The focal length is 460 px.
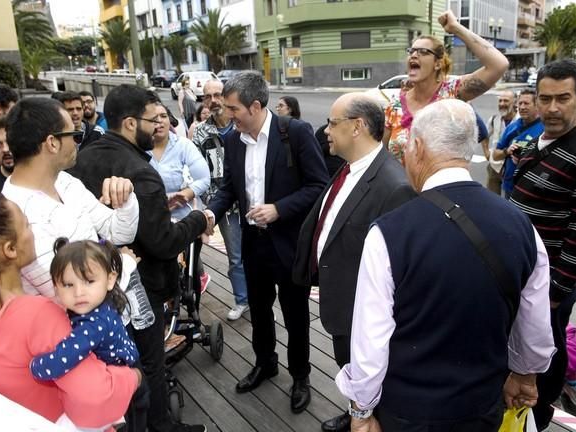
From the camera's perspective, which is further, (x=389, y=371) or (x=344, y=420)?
(x=344, y=420)

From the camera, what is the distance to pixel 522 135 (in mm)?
4073

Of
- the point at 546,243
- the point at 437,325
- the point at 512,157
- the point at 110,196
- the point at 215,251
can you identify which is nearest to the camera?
the point at 437,325

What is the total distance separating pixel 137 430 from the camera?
6.88 ft

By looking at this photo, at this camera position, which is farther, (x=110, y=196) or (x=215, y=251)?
(x=215, y=251)

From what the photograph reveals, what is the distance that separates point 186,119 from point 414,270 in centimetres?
726

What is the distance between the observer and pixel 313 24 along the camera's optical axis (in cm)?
3323

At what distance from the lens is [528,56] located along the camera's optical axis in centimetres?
5078

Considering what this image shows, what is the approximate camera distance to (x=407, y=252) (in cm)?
146

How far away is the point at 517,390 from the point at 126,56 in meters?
50.7

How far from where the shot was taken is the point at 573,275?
2258 millimetres

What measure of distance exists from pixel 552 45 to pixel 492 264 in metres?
47.8

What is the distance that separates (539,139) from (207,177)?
255cm

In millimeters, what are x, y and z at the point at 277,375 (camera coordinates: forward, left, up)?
(3253, 73, -1121)

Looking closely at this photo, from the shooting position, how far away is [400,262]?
1476mm

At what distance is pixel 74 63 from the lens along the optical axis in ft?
239

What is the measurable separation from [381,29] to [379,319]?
34.5 metres

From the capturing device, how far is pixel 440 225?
1.45 meters

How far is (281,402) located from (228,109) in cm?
189

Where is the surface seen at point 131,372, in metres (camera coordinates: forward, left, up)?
(1.65, 0.56, -0.56)

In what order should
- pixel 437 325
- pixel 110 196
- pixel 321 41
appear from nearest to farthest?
pixel 437 325, pixel 110 196, pixel 321 41

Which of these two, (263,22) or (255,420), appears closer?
(255,420)

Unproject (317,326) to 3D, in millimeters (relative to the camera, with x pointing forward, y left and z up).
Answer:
(3831, -245, -916)
